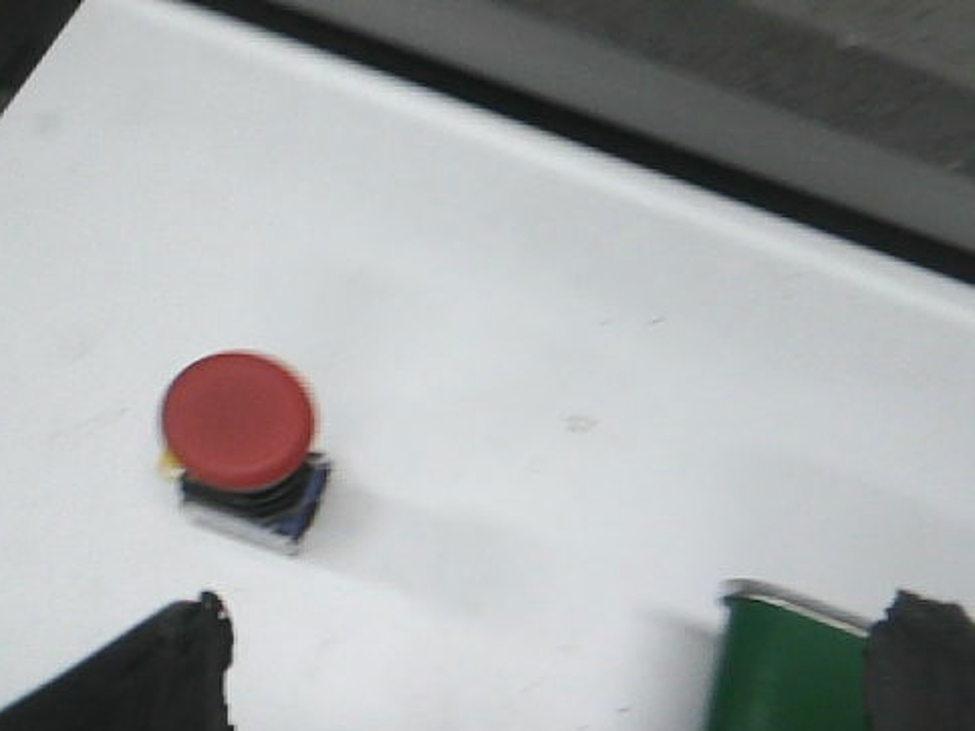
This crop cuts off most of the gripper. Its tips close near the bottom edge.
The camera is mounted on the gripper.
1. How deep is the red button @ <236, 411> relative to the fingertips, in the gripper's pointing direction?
approximately 0.142m
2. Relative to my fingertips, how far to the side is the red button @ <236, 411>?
left: 0.079m
